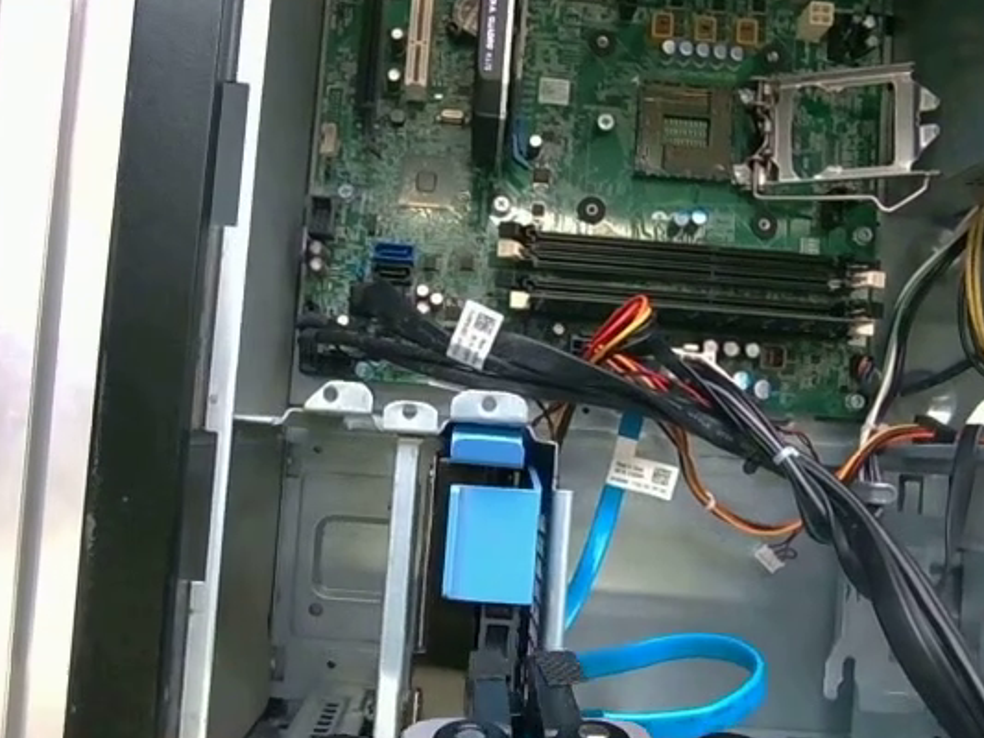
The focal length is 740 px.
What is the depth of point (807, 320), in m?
0.29
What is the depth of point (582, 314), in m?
0.31
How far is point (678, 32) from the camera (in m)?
0.32
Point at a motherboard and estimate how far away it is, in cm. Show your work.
Pixel: (552, 137)
Endpoints: (316, 137), (858, 187)
Size in pixels = sqrt((858 - 316)**2 + (187 - 137)**2) = 544 px
Actual size ~ 23.1 cm
Depth = focal length * actual size / size in pixels = 740 * 23.1 / 544 = 31.4 cm
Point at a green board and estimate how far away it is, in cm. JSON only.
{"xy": [399, 179], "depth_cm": 31.6}
